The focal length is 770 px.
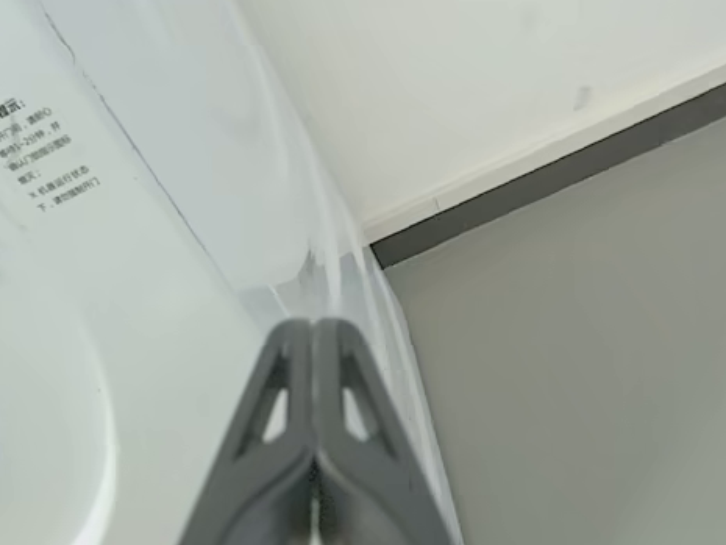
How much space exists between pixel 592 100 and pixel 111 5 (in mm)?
739

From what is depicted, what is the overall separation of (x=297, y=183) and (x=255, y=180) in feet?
0.513

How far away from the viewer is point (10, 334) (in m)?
0.377

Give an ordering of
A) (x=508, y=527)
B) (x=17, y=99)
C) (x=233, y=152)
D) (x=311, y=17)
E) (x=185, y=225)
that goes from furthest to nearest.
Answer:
1. (x=311, y=17)
2. (x=508, y=527)
3. (x=233, y=152)
4. (x=185, y=225)
5. (x=17, y=99)

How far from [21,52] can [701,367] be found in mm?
642

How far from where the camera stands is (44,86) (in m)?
0.295

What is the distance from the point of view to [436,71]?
946mm

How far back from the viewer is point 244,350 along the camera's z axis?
1.222ft

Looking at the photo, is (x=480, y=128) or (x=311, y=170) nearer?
(x=311, y=170)

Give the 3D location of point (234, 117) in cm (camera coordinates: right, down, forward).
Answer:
(-8.8, -10.6, 52.7)

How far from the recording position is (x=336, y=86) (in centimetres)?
94.7

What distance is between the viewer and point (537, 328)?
0.863 m

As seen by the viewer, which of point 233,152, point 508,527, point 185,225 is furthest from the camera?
point 508,527

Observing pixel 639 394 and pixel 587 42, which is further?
pixel 587 42

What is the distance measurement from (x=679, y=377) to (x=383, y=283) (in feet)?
1.165

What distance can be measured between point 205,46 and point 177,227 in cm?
24.3

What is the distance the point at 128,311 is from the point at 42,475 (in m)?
0.148

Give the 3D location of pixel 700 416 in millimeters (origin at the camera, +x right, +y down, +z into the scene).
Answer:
(292, 125, 686)

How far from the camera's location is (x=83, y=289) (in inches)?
13.54

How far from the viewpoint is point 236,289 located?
14.22 inches

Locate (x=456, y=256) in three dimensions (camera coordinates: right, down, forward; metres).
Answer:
(0.123, -0.021, 1.036)

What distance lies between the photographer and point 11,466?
426mm
